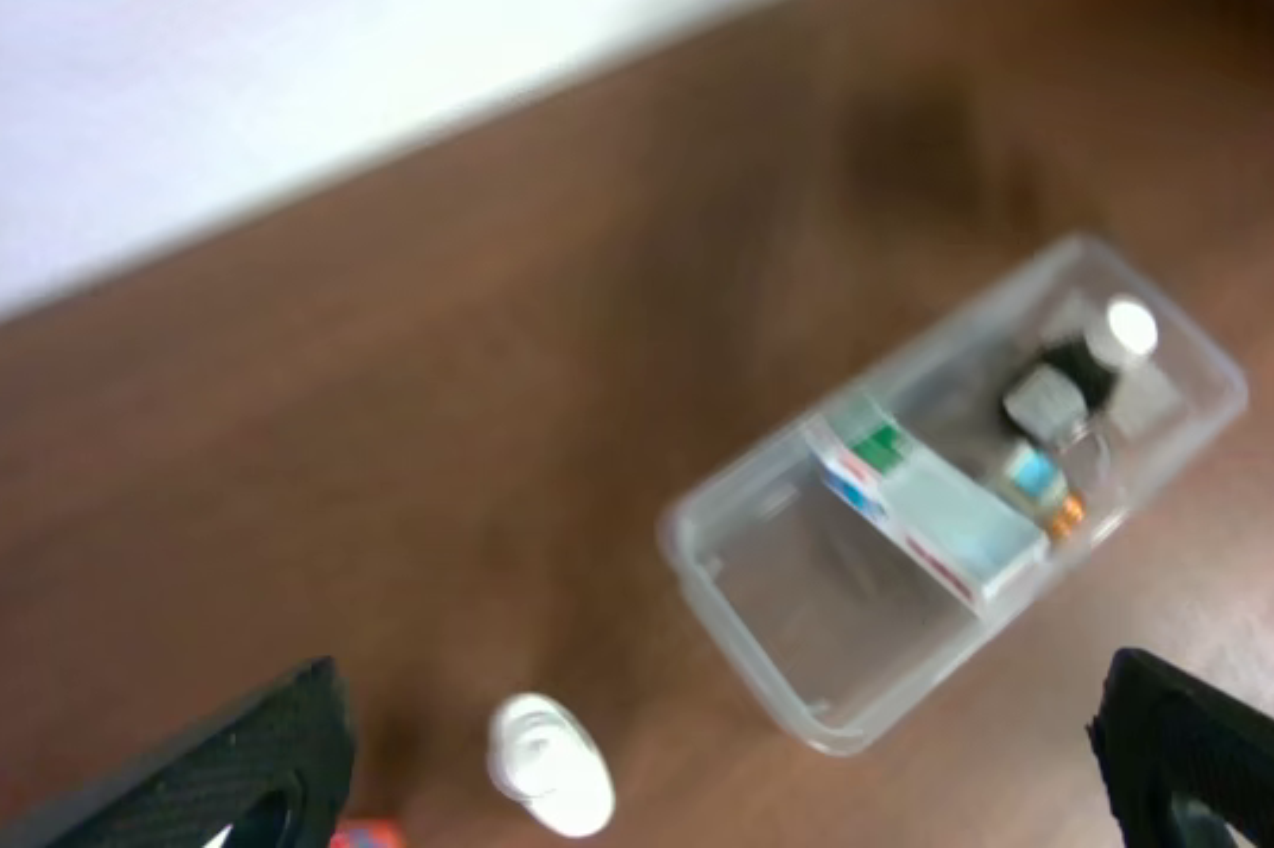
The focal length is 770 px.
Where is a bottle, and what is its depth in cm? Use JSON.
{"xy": [1058, 393], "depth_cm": 45.7}
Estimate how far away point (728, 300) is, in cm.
51.9
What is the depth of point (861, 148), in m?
0.59
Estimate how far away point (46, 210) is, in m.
0.45
